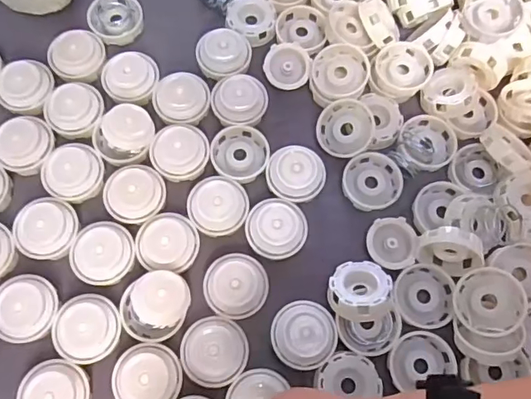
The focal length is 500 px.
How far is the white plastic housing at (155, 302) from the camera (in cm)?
48.8
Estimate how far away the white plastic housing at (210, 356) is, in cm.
46.5
